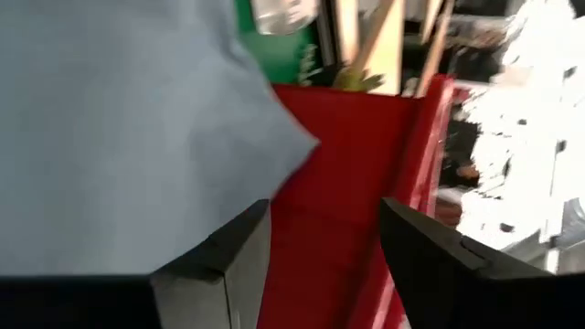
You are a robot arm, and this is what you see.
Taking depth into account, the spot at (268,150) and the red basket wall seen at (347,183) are 72 mm apart.
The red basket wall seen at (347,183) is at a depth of 244 mm.
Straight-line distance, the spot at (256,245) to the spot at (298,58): 392 mm.
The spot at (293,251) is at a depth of 228 mm.
